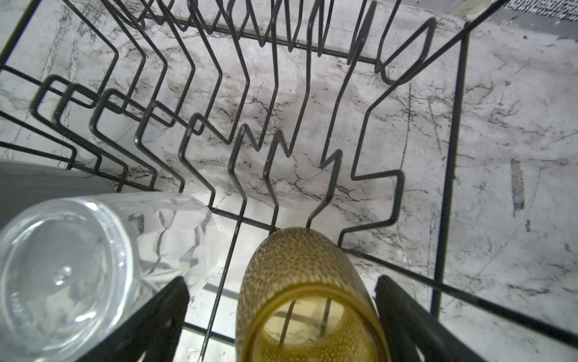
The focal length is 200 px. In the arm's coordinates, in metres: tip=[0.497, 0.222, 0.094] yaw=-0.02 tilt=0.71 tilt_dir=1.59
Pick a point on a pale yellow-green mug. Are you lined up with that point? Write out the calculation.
Pale yellow-green mug: pixel (302, 281)
Going straight down, the gripper lands at: (282, 291)
Error right in the image ≈ 0.007 m
Error up in the image ≈ 0.010 m
Image right, in the arm's axes = (cos(yaw), sin(yaw)) = (cos(-0.02), sin(-0.02)) = (1.000, -0.020)
Image up, in the arm's axes = (-sin(yaw), cos(yaw)) = (0.020, 1.000)
Move = error right × image right + error up × image up = 0.007 × (1.000, -0.020) + 0.010 × (0.020, 1.000) = (0.007, 0.010) m
Goal = tip + move = (0.497, 0.222) + (0.007, 0.010) = (0.504, 0.232) m
Distance to move = √(0.007² + 0.010²) = 0.012 m
Lined up (within 0.02 m)? 0.012 < 0.02, so yes
